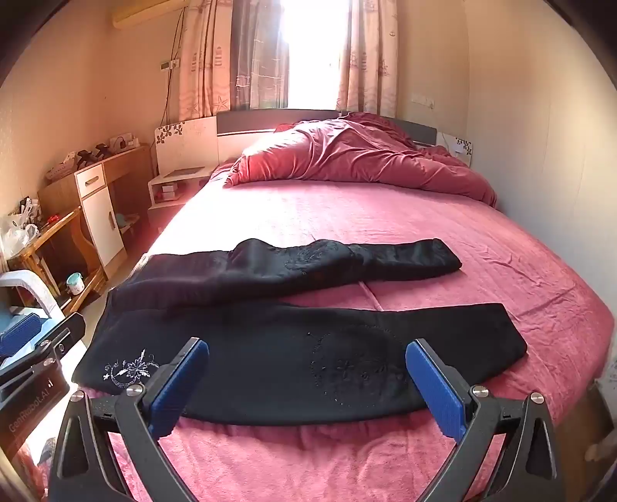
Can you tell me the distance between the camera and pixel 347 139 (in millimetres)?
1140

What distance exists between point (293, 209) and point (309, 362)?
588mm

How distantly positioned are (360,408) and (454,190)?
131.3 cm

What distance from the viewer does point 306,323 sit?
0.364 m

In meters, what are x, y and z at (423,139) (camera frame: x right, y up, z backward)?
(1.039, 1.146, -1.677)

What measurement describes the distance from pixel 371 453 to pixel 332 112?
77.35 inches

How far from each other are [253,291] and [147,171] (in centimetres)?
203.3

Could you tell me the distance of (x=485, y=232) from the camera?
2.380ft

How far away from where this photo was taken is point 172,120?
1.488 metres

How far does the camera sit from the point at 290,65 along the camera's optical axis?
135.3 cm

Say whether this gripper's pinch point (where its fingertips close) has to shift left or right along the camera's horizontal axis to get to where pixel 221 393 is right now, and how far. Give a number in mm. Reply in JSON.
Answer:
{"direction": "left", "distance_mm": 113}

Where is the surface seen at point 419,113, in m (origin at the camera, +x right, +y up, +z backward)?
(1.040, 1.427, -1.643)

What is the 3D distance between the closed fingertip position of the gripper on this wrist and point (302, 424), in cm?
19.3

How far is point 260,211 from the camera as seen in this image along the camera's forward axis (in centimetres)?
77.5

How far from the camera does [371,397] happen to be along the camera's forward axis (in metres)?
0.273

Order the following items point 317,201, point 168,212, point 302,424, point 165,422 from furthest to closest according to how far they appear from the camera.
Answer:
point 168,212 → point 317,201 → point 302,424 → point 165,422

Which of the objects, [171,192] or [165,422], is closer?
[165,422]

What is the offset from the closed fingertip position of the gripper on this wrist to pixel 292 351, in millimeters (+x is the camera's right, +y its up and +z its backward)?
(-21, -82, -200)

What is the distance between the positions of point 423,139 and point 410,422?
7.090ft

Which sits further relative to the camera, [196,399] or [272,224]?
[272,224]

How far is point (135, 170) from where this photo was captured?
1.598 meters

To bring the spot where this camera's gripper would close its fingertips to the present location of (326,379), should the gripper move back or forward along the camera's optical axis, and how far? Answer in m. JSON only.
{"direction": "forward", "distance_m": 0.168}

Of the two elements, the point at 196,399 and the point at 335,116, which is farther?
the point at 335,116

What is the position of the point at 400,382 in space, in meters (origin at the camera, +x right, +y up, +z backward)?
(0.133, -0.158, -0.289)

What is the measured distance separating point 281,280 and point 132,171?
2.138 m

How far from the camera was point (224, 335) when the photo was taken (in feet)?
1.140

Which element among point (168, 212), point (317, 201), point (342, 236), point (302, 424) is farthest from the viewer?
point (168, 212)
